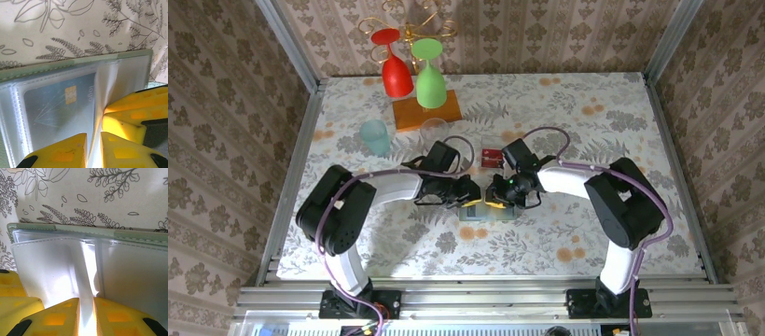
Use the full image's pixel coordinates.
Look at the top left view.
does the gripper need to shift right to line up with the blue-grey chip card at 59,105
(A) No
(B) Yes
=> A
